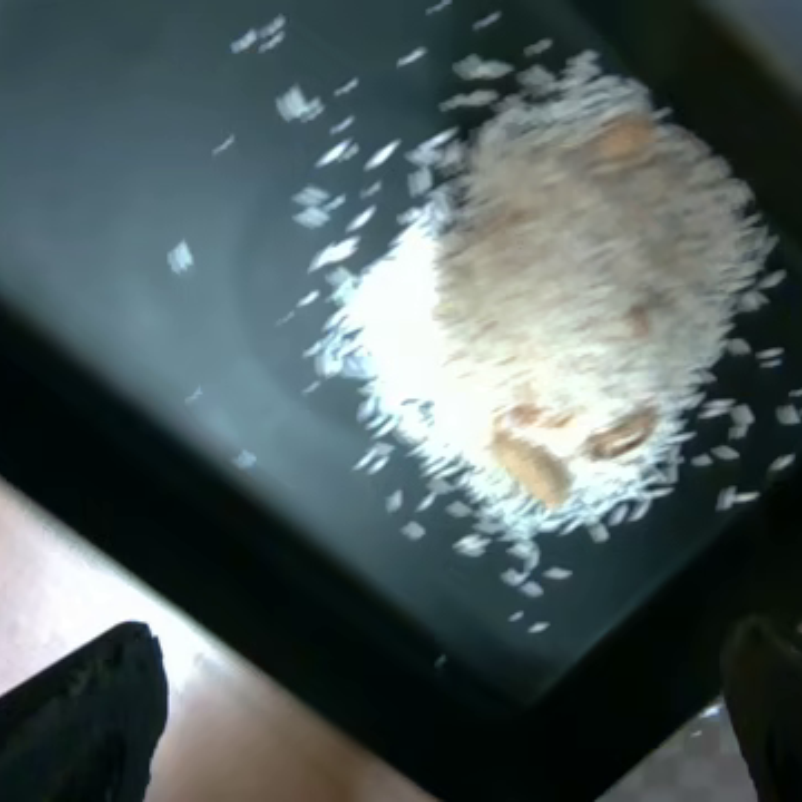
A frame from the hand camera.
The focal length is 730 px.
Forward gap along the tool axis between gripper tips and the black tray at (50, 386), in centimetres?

11

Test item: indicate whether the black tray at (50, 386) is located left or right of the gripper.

left

